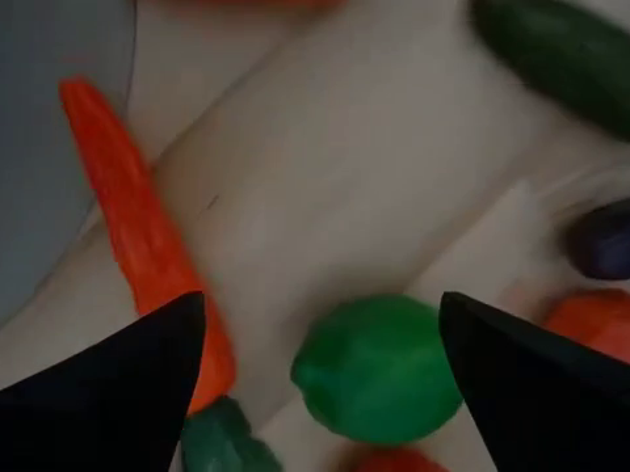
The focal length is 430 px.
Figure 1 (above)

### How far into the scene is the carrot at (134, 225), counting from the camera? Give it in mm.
170

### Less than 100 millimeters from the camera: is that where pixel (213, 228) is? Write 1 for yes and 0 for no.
0

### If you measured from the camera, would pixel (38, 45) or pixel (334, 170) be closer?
pixel (38, 45)

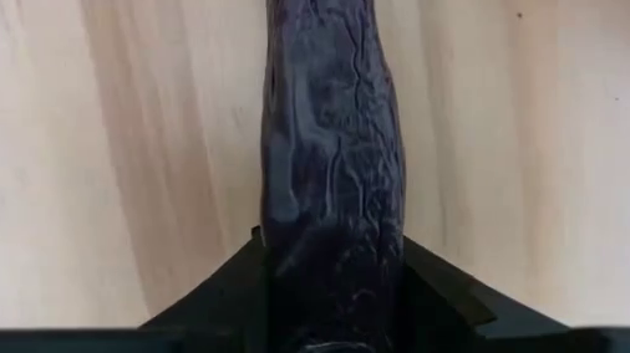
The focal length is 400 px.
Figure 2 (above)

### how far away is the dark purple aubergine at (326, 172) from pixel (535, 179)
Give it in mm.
67

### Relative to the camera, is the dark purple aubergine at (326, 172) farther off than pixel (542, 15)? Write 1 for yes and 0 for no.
0

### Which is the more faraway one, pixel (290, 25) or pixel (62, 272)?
pixel (62, 272)

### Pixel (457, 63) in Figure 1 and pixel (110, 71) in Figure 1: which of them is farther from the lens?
pixel (457, 63) in Figure 1

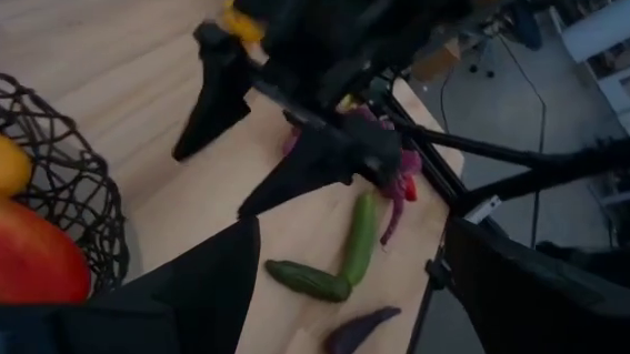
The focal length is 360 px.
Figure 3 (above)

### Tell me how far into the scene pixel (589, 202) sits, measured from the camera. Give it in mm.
4623

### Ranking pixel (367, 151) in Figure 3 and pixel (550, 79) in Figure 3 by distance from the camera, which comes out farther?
pixel (550, 79) in Figure 3

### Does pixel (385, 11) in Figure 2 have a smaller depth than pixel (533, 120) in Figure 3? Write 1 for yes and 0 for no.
1

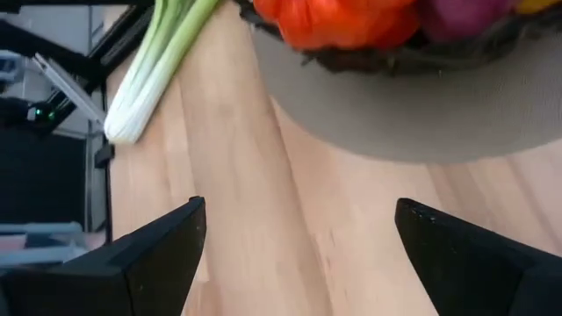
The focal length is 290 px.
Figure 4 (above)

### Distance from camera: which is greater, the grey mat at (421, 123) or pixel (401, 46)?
grey mat at (421, 123)

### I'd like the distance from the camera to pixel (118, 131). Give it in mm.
418

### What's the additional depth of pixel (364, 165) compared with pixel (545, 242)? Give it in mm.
71

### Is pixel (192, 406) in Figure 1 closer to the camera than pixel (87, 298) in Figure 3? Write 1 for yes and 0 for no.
1

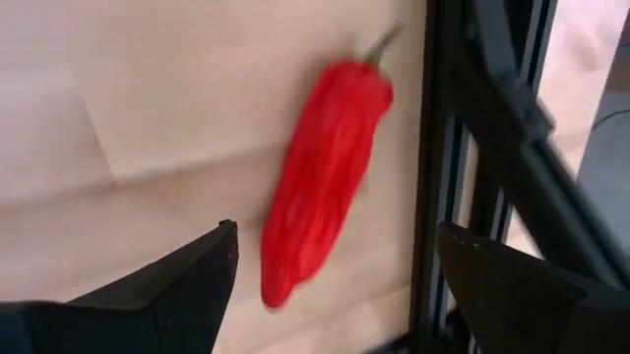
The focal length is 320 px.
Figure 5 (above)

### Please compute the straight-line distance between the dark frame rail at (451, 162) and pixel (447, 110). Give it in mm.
34

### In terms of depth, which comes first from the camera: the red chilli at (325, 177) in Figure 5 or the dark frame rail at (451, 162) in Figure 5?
red chilli

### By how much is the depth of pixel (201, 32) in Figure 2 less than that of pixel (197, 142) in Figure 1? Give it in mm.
86

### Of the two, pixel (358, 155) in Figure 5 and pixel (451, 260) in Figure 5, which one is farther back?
pixel (358, 155) in Figure 5

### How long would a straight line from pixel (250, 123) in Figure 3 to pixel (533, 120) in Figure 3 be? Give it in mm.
4582

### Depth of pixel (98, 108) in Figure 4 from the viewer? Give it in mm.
520

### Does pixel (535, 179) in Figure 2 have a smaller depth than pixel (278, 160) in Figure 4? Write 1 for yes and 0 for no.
1

